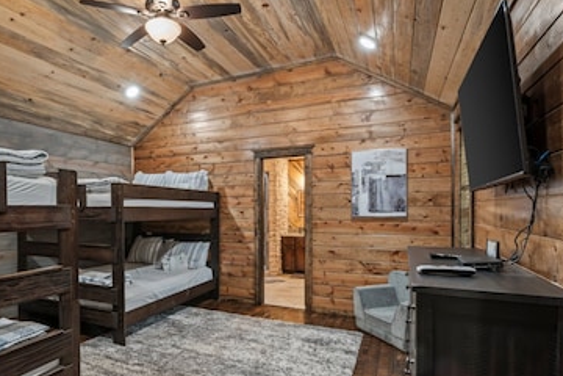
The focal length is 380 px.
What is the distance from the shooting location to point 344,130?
4516 mm

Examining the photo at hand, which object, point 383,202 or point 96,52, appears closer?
point 96,52

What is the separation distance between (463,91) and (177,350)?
9.18 feet

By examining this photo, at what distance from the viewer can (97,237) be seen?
14.9 feet

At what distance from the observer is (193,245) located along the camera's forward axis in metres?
4.68

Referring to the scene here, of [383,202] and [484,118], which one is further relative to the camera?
[383,202]

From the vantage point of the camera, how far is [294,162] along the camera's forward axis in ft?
27.8

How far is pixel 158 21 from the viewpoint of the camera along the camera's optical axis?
2.55 meters

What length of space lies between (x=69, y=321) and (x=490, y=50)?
2.56 m

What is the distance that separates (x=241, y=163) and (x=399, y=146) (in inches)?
72.0

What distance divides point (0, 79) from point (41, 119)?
0.75m

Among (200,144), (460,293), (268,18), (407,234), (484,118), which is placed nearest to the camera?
(460,293)

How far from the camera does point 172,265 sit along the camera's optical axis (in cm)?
441

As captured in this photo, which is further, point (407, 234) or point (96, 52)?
point (407, 234)

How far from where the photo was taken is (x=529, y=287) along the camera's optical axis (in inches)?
55.9

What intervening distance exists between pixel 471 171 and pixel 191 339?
2.58m

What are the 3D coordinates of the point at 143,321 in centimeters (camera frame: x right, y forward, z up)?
(-147, 368, -141)

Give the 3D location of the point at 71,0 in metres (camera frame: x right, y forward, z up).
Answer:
(-1.66, 2.75, 1.46)

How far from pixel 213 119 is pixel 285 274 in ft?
11.7

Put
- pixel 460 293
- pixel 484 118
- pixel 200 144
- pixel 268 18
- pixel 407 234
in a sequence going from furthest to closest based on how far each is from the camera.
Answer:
pixel 200 144 → pixel 407 234 → pixel 268 18 → pixel 484 118 → pixel 460 293

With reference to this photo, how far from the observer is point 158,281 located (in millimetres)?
3740

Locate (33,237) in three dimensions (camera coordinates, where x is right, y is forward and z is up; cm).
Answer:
(-277, 371, -55)

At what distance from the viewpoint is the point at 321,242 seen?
14.9 feet
